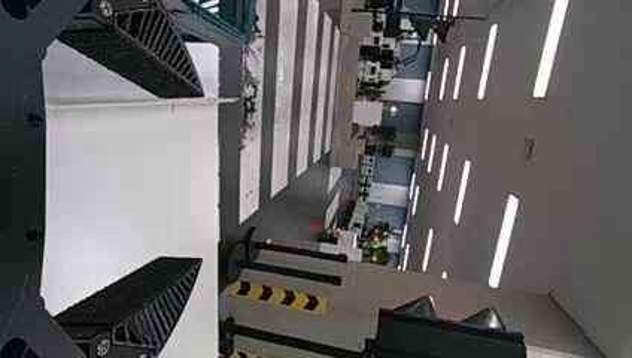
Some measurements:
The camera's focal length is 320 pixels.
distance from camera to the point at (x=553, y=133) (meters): 3.14
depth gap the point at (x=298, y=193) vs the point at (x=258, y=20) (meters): 1.97
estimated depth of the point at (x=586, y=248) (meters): 2.46
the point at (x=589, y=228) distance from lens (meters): 2.45
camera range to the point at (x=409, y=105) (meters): 13.98
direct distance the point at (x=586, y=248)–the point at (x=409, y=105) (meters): 12.25
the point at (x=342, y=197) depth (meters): 9.87
